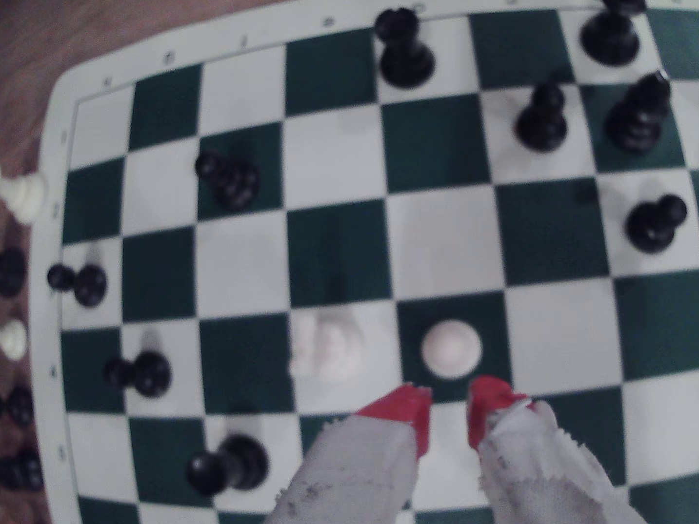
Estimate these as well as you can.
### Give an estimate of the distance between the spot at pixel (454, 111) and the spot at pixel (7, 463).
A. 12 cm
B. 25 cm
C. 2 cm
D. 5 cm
B.

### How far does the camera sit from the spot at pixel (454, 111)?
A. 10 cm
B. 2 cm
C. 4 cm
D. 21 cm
D.

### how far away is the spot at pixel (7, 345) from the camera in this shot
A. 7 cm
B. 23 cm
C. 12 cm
B.

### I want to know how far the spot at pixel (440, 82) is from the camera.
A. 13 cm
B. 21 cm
B.

